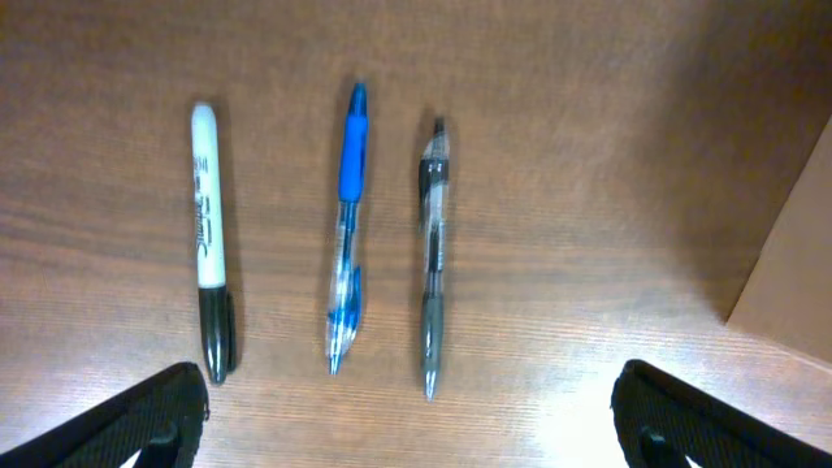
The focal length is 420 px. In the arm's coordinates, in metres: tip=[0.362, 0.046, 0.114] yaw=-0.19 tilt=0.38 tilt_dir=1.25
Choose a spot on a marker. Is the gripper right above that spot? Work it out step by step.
Marker: at (215, 298)
Spot straight below the gripper: (401, 282)
Gap right in the image ≈ -0.090 m
Gap up in the image ≈ -0.006 m
Image right, in the arm's axes = (cos(yaw), sin(yaw)) = (cos(-0.19), sin(-0.19)) = (0.982, -0.189)
Image up, in the arm's axes = (-sin(yaw), cos(yaw)) = (0.189, 0.982)
Move = gap right × image right + gap up × image up = -0.090 × (0.982, -0.189) + (-0.006) × (0.189, 0.982) = (-0.090, 0.011) m
New position = tip + move = (0.362, 0.046) + (-0.090, 0.011) = (0.272, 0.057) m
Length of the move = √((-0.090)² + 0.011²) = 0.091 m
Lined up (within 0.02 m)? 0.091 ≥ 0.02, so no
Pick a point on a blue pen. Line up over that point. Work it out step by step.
Blue pen: at (345, 286)
Spot straight below the gripper: (401, 282)
Gap right in the image ≈ -0.029 m
Gap up in the image ≈ -0.002 m
Image right, in the arm's axes = (cos(yaw), sin(yaw)) = (cos(-0.19), sin(-0.19)) = (0.982, -0.189)
Image up, in the arm's axes = (-sin(yaw), cos(yaw)) = (0.189, 0.982)
Move = gap right × image right + gap up × image up = -0.029 × (0.982, -0.189) + (-0.002) × (0.189, 0.982) = (-0.029, 0.004) m
New position = tip + move = (0.362, 0.046) + (-0.029, 0.004) = (0.333, 0.050) m
Length of the move = √((-0.029)² + 0.004²) = 0.029 m
Lined up before moving (within 0.02 m)? 0.029 ≥ 0.02, so no
